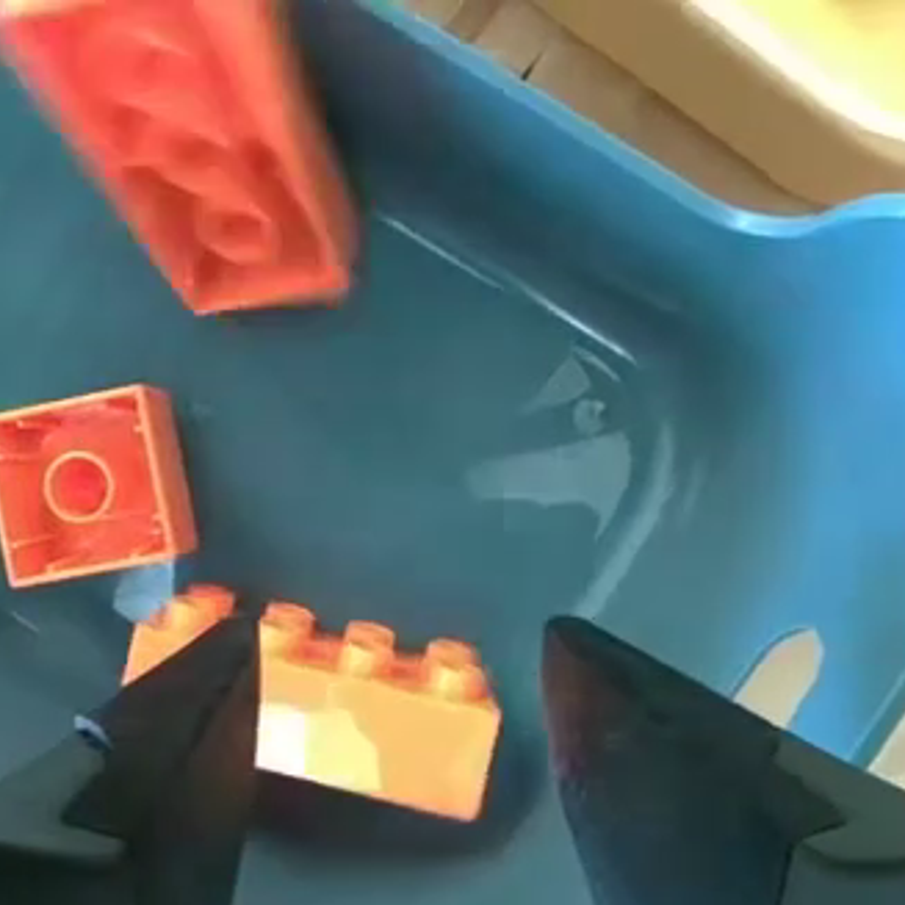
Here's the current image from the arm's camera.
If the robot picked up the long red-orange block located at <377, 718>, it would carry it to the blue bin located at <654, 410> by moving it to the right in the frame.
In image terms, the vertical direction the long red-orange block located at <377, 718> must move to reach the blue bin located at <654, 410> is up.
